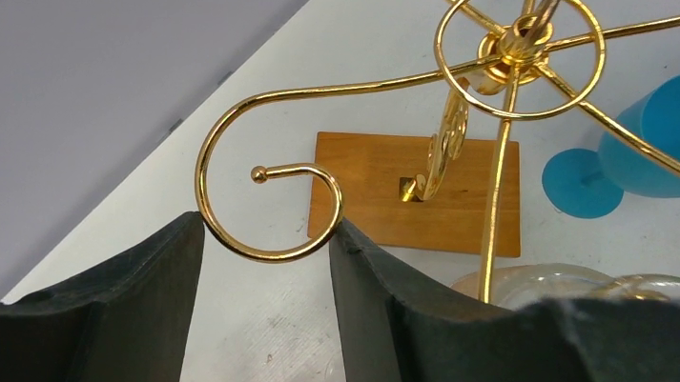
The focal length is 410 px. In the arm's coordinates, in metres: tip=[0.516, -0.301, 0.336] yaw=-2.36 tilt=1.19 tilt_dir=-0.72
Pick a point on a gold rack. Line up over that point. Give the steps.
Gold rack: pixel (515, 48)
Spot straight below the gripper: (328, 276)
Offset right in the picture ≈ 0.091 m
Offset up in the picture ≈ 0.059 m
Picture right, in the arm's axes = (cos(yaw), sin(yaw)) = (cos(-2.36), sin(-2.36)) = (-0.710, -0.704)
Picture up, in the arm's axes = (-sin(yaw), cos(yaw)) = (0.704, -0.710)
Move = offset right × picture right + offset up × picture up = 0.091 × (-0.710, -0.704) + 0.059 × (0.704, -0.710) = (-0.023, -0.106) m
New position = tip + move = (0.516, -0.301) + (-0.023, -0.106) = (0.493, -0.407) m
Distance to move = √((-0.023)² + (-0.106)²) = 0.108 m
Lined up before the move (within 0.02 m)? 0.108 ≥ 0.02, so no
